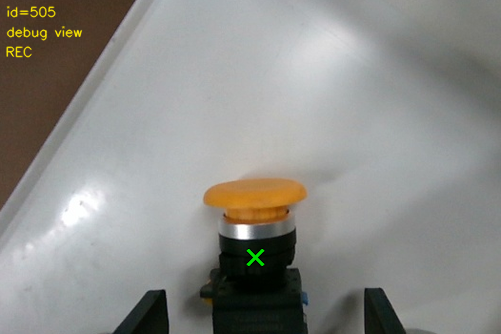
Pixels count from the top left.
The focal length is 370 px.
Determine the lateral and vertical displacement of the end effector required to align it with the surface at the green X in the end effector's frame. Left by 1 mm; up by 31 mm
